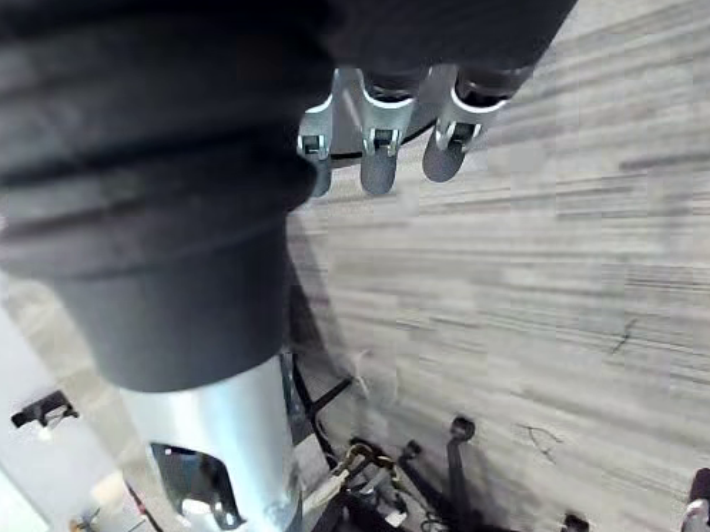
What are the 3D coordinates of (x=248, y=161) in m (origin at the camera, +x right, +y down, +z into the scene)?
(-0.019, -0.018, 0.076)

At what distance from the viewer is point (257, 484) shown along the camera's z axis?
0.11 m

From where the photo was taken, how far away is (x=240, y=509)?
11.3 cm

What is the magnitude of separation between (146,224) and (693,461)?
948mm

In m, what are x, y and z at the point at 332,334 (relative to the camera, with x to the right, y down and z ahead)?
(-0.071, 0.221, 1.378)

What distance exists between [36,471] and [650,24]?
1806mm

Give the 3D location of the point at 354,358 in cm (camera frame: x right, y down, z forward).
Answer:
(-0.1, 29.1, 133.6)

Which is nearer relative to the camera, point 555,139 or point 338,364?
point 555,139

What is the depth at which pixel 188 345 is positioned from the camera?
0.09 m

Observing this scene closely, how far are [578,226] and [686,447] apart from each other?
16.30 inches

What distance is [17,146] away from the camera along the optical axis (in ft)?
0.20

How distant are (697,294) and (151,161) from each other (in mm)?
754

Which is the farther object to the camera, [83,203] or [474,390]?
[474,390]

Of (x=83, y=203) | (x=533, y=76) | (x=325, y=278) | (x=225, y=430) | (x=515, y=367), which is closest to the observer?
(x=83, y=203)

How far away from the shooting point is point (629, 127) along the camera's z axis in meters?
0.60

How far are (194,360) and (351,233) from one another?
3.287 ft

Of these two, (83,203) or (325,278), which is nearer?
(83,203)

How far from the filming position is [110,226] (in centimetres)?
7.1

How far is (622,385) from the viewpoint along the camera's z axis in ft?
2.52

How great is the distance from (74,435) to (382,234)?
1217 mm

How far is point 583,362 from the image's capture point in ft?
2.63

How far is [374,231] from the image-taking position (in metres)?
1.02

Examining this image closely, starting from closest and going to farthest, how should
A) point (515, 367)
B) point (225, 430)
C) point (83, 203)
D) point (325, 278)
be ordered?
1. point (83, 203)
2. point (225, 430)
3. point (515, 367)
4. point (325, 278)
